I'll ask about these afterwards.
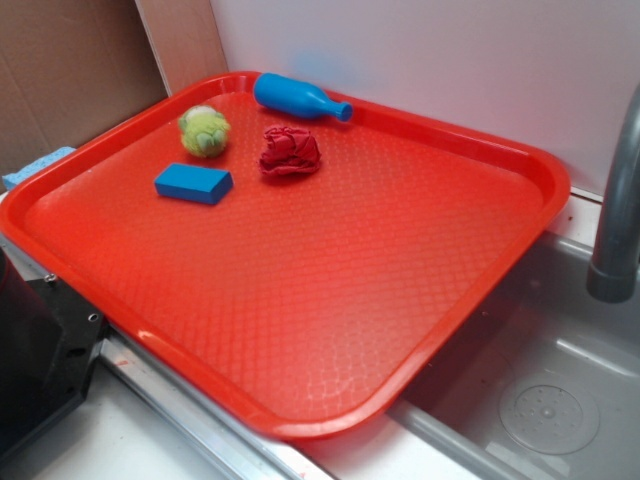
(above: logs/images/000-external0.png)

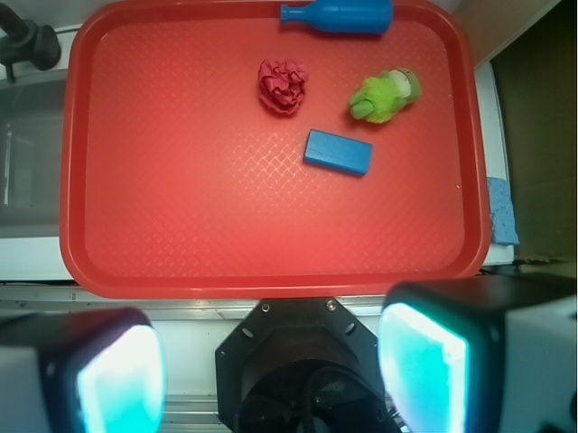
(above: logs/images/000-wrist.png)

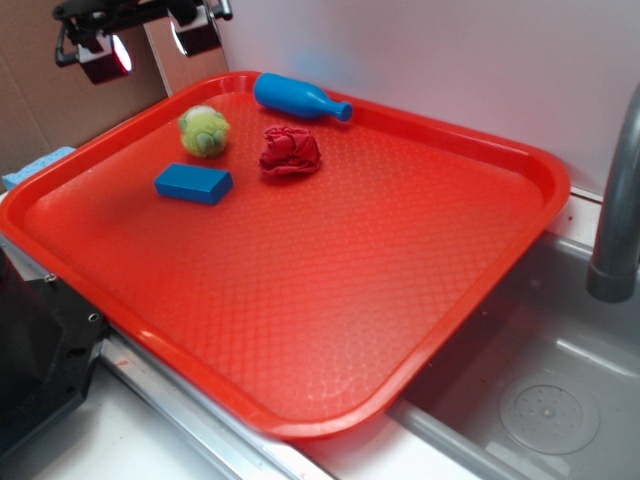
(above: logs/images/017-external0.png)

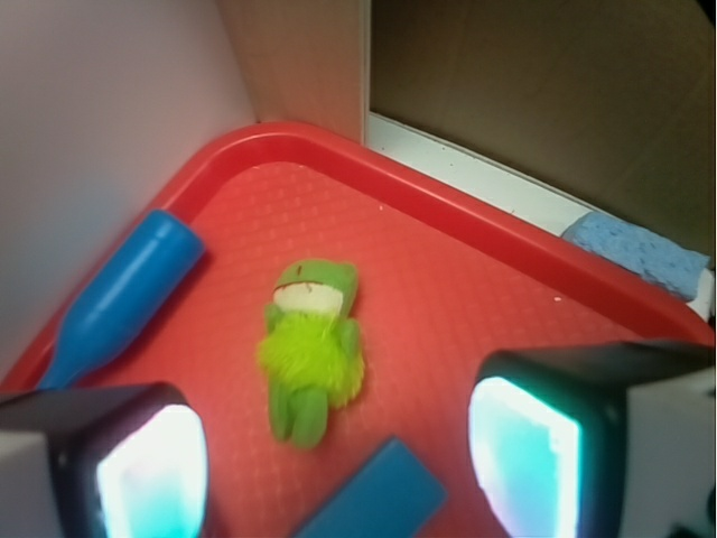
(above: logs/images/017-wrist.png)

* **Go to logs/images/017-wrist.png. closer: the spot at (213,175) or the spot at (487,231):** the spot at (487,231)
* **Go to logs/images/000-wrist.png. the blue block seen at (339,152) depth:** 28.5 cm
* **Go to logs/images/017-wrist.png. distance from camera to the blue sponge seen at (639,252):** 16.8 cm
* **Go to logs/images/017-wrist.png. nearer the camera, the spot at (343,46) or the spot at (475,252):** the spot at (343,46)
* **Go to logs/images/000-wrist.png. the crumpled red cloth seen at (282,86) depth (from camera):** 27.1 cm
